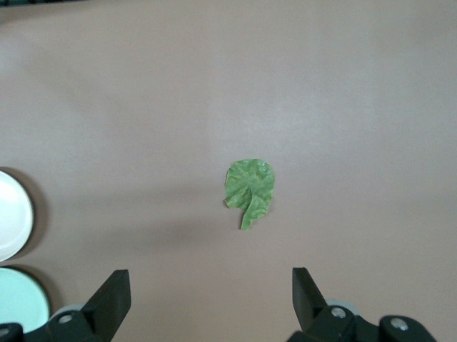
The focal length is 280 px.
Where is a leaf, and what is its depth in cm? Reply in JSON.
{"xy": [250, 182], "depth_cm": 56.2}
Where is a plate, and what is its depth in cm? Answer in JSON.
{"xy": [16, 209], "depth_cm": 56.5}
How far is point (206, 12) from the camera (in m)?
0.546
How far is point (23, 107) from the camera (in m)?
0.562
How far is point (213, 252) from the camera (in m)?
0.574
